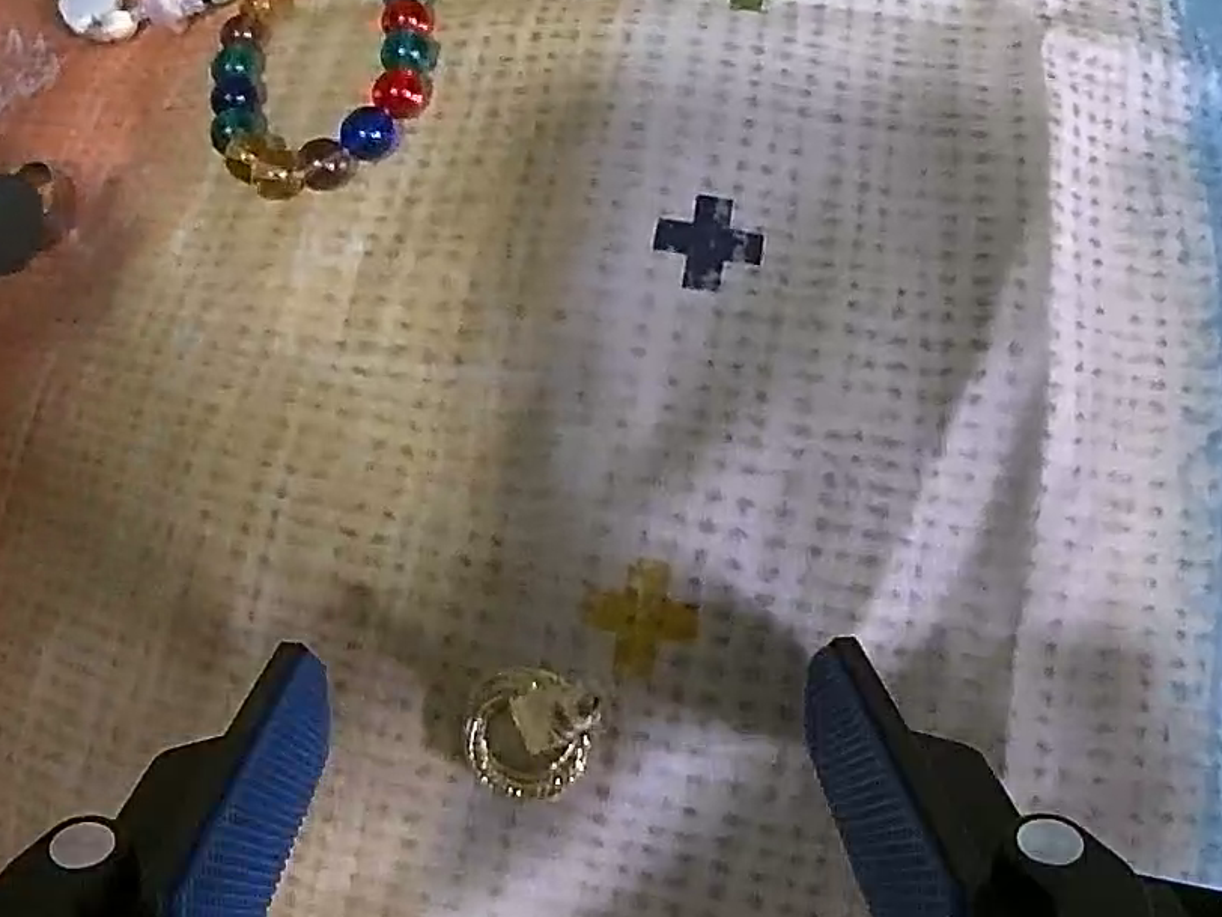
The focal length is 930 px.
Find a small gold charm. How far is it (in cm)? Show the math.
Location: (530, 728)
Endpoints: (470, 704), (586, 761)
Size in the image = sqrt((586 - 470)**2 + (761 - 704)**2) = 129 px
True size ~ 1.8 cm
Distance = focal length * true size / size in the image = 930 * 1.8 / 129 = 13.0 cm
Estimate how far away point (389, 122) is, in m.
0.154
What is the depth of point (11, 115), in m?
0.188
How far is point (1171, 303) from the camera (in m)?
0.121
